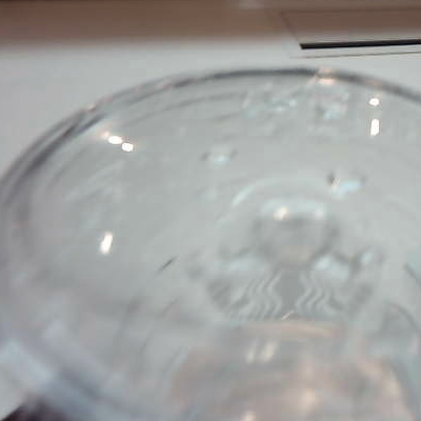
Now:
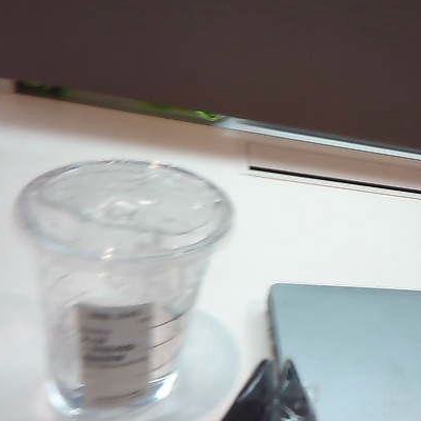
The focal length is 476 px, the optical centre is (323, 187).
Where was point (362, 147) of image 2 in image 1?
out of view
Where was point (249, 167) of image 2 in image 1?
[301, 46]
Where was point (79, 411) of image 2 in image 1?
out of view
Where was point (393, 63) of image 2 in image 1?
out of view
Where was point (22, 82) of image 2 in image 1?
out of view
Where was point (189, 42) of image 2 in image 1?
out of view
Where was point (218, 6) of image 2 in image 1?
out of view
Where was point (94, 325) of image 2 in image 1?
out of view
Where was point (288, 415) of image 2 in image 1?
on the gripper
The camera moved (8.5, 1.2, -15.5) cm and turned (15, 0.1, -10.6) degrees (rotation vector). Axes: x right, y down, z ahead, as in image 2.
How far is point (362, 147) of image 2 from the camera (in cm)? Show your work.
Match in image 1: out of view, so can't triangulate
Estimated depth ≈ 76.1 cm
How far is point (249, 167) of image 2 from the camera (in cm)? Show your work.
Match in image 1: (301, 46)
Lens distortion: small
Corrected for the turn = (301, 46) rotated by (-15, -0.1, 10.6) degrees = (315, 172)
Shift in x = 315 − 249 = 66 px
Pixels from centre = 315 − 323 = -8 px
Depth = (focal length × move right − pixels from centre × move ahead) / shift = (476 × 8.5 − (-8) × (-15.5)) / 66 = (4046 − 124) / 66 = 3922 / 66 = 59.4 cm
